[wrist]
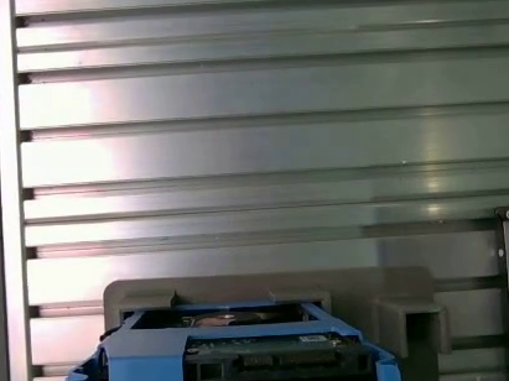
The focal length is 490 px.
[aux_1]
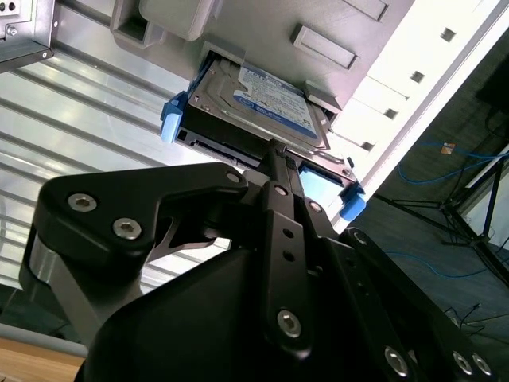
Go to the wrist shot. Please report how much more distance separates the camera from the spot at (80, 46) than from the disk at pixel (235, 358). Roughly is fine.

about 16 centimetres

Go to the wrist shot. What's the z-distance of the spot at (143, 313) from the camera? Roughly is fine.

about 27 centimetres

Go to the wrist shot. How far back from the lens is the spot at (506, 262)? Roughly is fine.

about 33 centimetres

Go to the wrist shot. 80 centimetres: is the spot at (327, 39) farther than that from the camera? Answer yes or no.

no

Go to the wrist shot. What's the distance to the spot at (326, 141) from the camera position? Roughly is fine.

about 34 centimetres

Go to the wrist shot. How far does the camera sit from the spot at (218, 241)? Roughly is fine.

about 33 centimetres

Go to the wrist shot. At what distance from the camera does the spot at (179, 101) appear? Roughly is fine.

about 33 centimetres

